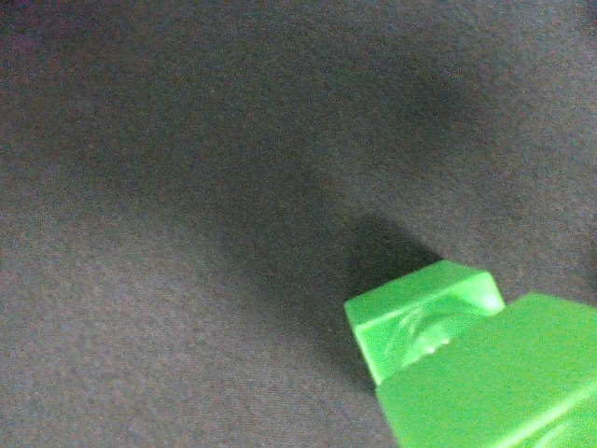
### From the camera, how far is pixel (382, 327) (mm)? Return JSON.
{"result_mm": 117}

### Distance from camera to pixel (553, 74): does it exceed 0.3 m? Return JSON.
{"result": false}

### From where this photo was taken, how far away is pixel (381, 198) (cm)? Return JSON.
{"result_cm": 15.4}

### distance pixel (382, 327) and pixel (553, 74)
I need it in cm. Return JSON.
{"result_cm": 8.7}

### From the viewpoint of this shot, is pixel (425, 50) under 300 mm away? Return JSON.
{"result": true}

